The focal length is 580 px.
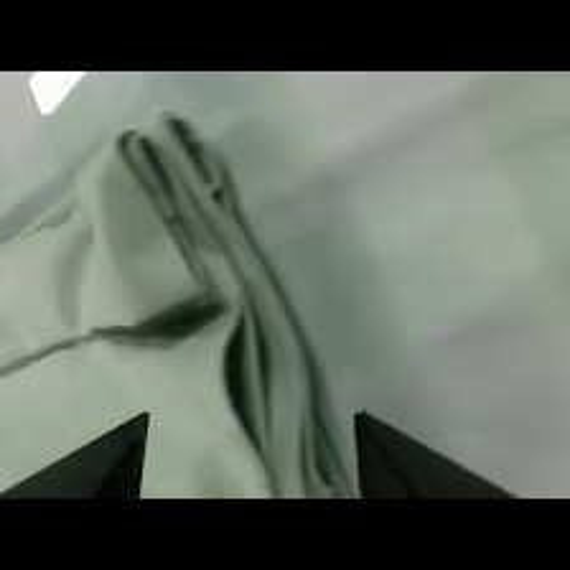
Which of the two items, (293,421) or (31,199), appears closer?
(293,421)

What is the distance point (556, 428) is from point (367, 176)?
3.13 inches

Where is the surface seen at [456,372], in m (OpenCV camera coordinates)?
(0.056, 0.015, 0.157)

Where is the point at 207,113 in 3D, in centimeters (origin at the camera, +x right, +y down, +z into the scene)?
(-1.3, -6.5, 18.5)

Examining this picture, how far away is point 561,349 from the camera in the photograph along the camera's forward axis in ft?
0.453

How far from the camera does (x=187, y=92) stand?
0.189 m

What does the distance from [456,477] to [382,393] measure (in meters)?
0.037

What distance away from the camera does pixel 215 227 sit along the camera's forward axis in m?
0.185

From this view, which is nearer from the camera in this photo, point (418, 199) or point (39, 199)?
point (418, 199)

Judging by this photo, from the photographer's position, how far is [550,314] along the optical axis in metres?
0.138

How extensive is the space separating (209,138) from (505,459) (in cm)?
12.8

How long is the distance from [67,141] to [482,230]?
0.171 metres

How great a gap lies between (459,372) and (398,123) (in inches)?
2.65

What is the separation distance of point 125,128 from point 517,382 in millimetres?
153

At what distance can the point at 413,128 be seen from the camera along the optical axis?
146 mm

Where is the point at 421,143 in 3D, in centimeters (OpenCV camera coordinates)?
(4.3, -4.3, 14.6)

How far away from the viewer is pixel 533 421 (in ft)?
0.482

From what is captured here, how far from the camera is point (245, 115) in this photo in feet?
0.576

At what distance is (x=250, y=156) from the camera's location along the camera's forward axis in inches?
7.02

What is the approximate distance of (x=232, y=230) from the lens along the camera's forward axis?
0.609 feet

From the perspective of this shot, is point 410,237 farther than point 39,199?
No
